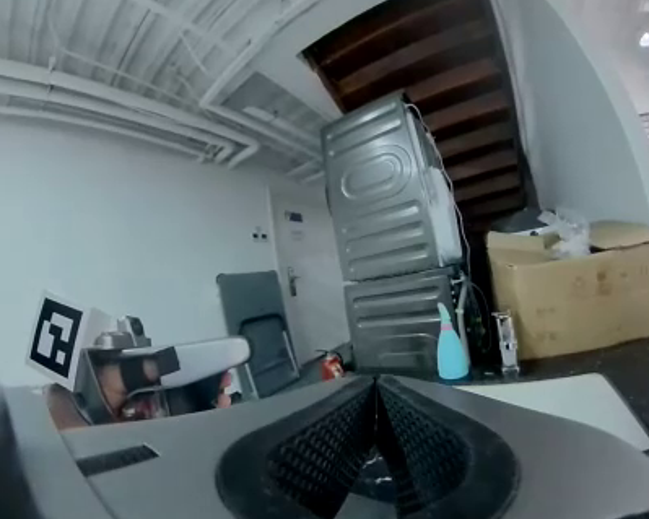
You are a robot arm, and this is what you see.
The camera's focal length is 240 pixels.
Looking at the surface at (348, 117) and the surface at (547, 238), the one further back is the surface at (348, 117).
Measured point to point, the surface at (405, 275) and the surface at (563, 358) are 643 mm apart.
The distance separating the surface at (378, 264) and the surface at (348, 117) is roughly 737 mm.
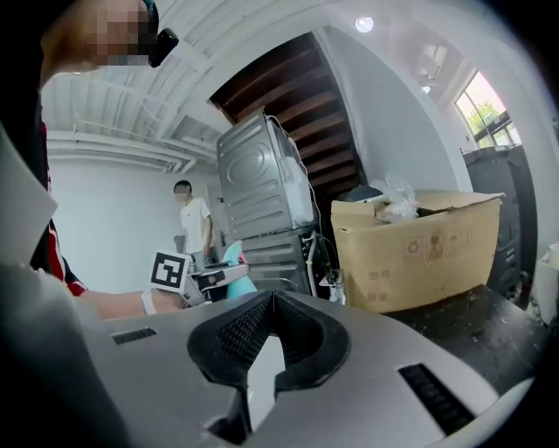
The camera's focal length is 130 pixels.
Looking at the surface at (168, 268) and the surface at (306, 286), the one further back is the surface at (306, 286).
Measured point to point, the surface at (162, 283) and the surface at (293, 136) are 1813 mm apart.
The distance separating the surface at (367, 200) and the surface at (168, 268) is roughly 1254 mm.
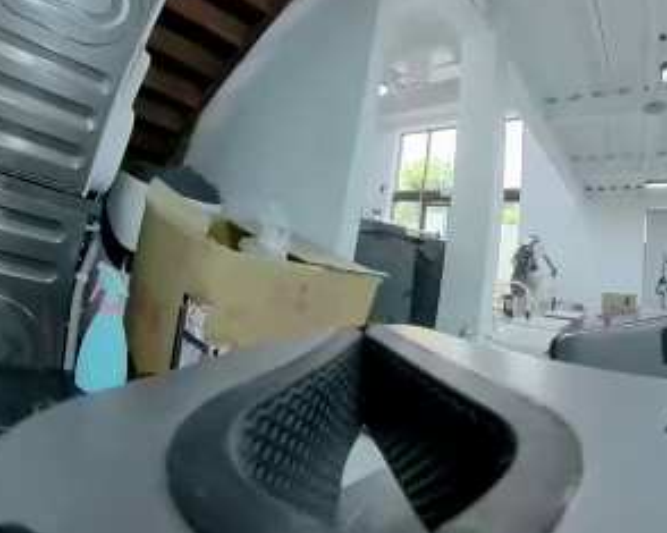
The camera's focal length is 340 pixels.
Looking at the surface at (71, 48) and the surface at (475, 130), the one further back is the surface at (475, 130).
Measured point to point, the surface at (200, 114) and the surface at (71, 48) are 1712 mm apart.
The distance separating the surface at (352, 280) and the surface at (609, 44) is roughly 2638 mm.
